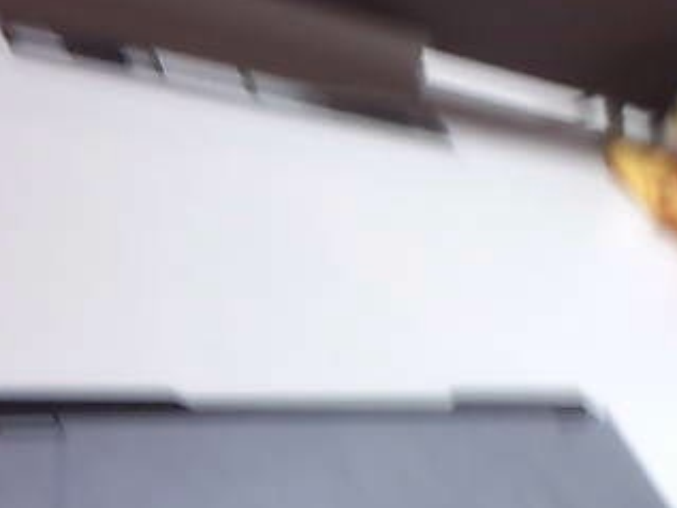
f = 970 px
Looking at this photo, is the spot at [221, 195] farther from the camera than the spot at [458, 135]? no
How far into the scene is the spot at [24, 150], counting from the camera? 58.5 cm
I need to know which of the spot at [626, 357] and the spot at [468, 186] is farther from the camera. the spot at [468, 186]
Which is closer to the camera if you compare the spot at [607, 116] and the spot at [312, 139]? the spot at [312, 139]
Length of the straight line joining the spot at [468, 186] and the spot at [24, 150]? 35.7 cm
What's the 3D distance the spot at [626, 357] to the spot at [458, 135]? 29.0 cm
